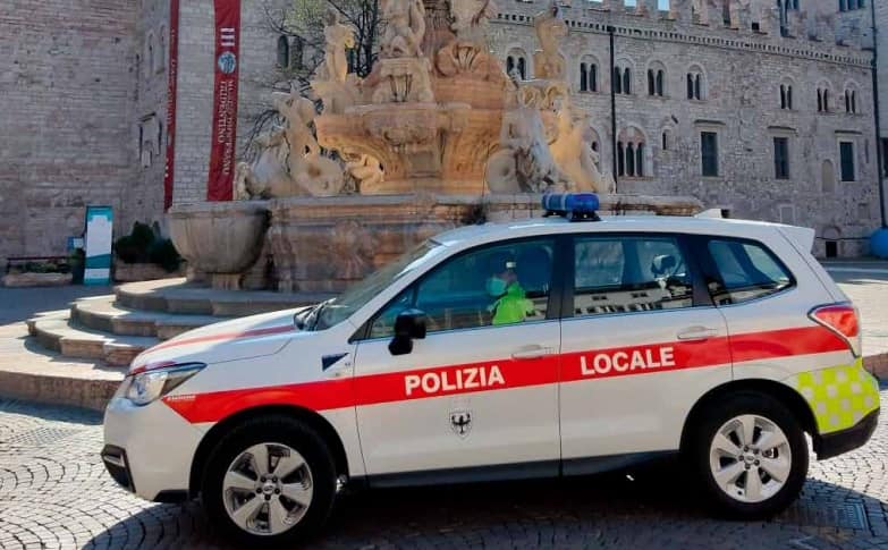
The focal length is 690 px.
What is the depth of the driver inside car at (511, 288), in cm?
357.0
